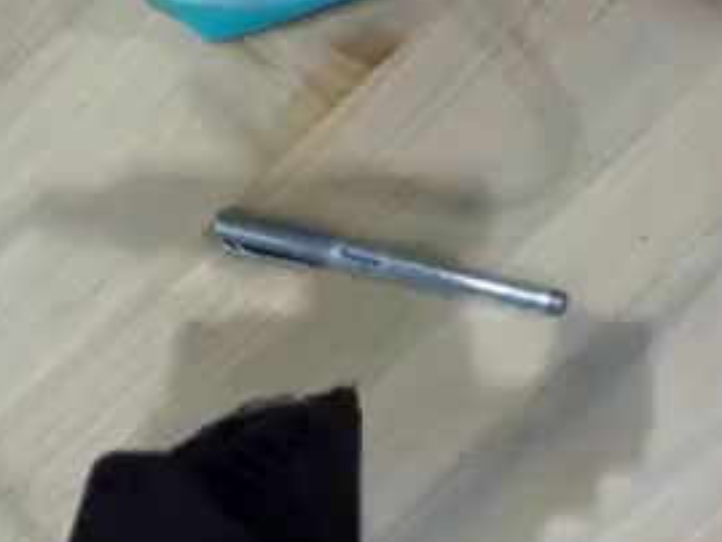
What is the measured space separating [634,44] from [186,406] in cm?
23.0

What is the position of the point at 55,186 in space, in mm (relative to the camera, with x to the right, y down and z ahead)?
(-117, -32, 378)

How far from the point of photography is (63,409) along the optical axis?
14.90 inches

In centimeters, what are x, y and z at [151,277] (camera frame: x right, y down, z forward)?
(-8.1, 0.3, 38.2)

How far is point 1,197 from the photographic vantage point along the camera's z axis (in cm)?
37.7

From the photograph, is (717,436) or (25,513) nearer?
(25,513)

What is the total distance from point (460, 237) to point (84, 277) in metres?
0.148

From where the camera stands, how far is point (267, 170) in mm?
386

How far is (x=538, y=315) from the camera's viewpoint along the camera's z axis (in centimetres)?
39.5

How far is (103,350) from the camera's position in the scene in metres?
0.380

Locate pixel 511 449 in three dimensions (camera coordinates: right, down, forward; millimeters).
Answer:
(61, 73, 394)

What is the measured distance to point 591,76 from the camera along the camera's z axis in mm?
397

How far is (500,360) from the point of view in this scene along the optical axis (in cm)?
39.4

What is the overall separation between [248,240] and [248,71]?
6.6 cm

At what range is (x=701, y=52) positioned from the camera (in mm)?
401

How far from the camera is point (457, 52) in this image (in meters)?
0.392

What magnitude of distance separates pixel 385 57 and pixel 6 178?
153mm

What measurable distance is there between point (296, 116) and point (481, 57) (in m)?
0.077

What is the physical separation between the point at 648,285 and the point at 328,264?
13.1cm
